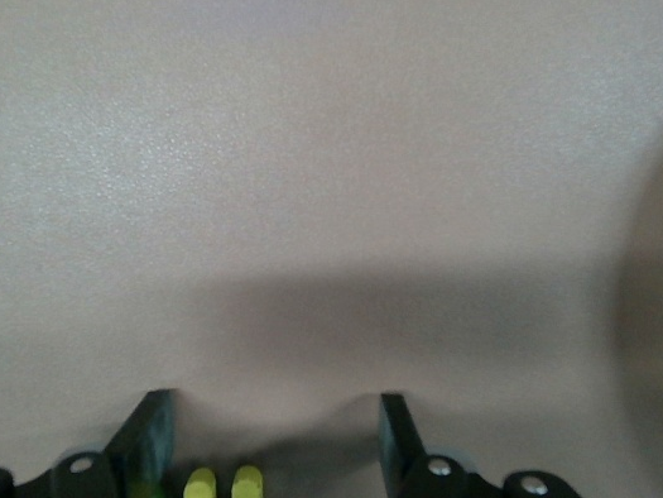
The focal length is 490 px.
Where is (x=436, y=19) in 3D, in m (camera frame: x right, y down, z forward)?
(0.033, -0.073, 0.155)

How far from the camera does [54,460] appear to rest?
150 mm

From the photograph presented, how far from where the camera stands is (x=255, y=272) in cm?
15.3

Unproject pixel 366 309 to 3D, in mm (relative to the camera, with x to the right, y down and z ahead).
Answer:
(11, 19, 156)

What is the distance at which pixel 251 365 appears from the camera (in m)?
0.154

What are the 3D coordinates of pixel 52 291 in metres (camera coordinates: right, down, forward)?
(-0.087, 0.013, 0.149)

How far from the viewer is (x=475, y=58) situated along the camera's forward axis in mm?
157

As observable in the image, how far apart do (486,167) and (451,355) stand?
0.061 meters

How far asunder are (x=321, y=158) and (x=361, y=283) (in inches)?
1.63

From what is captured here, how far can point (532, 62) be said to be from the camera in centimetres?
15.8

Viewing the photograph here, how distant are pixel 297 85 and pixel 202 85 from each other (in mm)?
30

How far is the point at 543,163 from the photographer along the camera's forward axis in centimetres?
15.9

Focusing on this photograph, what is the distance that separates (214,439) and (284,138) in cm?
9.7

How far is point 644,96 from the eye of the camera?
16.0 cm

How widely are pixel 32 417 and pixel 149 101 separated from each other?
106 millimetres

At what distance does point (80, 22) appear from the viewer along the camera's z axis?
0.484 ft

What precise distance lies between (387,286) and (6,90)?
0.134m

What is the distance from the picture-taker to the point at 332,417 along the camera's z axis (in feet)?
0.511
